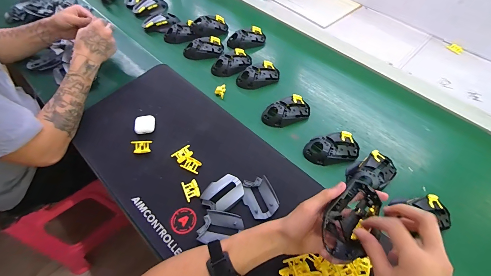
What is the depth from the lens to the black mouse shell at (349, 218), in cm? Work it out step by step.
Opposite edges: (362, 180), (336, 259)
True size across the line of sight ≈ 11.8 cm
Apparent size = √((362 − 336)² + (259 − 180)²) = 83 px
Focal length ≈ 250 px
Distance = focal length × true size / apparent size = 250 × 11.8 / 83 = 35.5 cm
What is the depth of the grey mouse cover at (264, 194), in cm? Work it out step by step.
Opposite edges: (244, 179), (265, 219)
True size across the line of sight ≈ 8.7 cm
Apparent size = √((265 − 244)² + (219 − 179)²) = 45 px
Distance = focal length × true size / apparent size = 250 × 8.7 / 45 = 48.3 cm
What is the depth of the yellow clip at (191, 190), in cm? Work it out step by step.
Opposite edges: (181, 182), (189, 202)
True size across the line of sight ≈ 4.4 cm
Apparent size = √((189 − 181)² + (202 − 182)²) = 22 px
Distance = focal length × true size / apparent size = 250 × 4.4 / 22 = 50.0 cm
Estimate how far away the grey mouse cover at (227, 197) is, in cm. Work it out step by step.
Opposite edges: (210, 208), (239, 179)
True size across the line of sight ≈ 8.0 cm
Apparent size = √((239 − 210)² + (208 − 179)²) = 41 px
Distance = focal length × true size / apparent size = 250 × 8.0 / 41 = 48.8 cm
